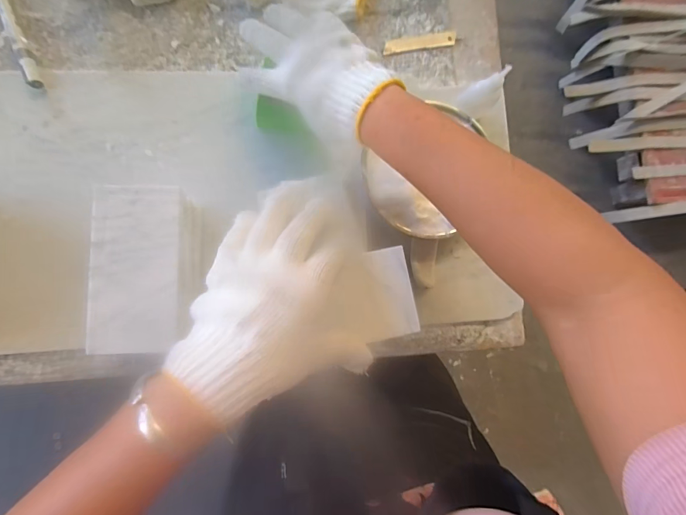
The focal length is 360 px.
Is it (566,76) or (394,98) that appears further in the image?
(566,76)

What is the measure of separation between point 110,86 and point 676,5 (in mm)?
1761

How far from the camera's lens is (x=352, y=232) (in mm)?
315

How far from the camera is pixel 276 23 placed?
1.157ft

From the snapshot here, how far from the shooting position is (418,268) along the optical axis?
0.412m

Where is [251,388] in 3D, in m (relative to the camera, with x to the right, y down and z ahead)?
(-0.057, 0.082, 0.228)

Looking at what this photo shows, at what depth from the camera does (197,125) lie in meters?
0.419

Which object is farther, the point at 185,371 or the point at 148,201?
the point at 148,201

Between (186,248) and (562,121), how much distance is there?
147.4cm

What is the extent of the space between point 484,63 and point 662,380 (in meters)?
0.422

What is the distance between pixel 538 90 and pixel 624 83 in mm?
262

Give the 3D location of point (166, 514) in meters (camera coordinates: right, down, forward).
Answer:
(-0.216, 0.314, 0.445)

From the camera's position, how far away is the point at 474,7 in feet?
1.567

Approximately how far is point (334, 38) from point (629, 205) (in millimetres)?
1454

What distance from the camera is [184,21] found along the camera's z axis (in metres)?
0.432

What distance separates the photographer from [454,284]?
0.406m

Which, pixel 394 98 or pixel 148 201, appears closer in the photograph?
pixel 394 98

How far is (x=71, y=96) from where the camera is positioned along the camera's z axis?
0.400m

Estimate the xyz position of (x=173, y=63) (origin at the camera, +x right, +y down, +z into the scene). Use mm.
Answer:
(-199, -228, 428)

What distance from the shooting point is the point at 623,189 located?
1342 millimetres

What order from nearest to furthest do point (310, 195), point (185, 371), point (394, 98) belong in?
point (185, 371), point (394, 98), point (310, 195)

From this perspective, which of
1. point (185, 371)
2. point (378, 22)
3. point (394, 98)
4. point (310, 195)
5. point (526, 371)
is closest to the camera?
point (185, 371)

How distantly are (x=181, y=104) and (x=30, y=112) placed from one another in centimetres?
16.2
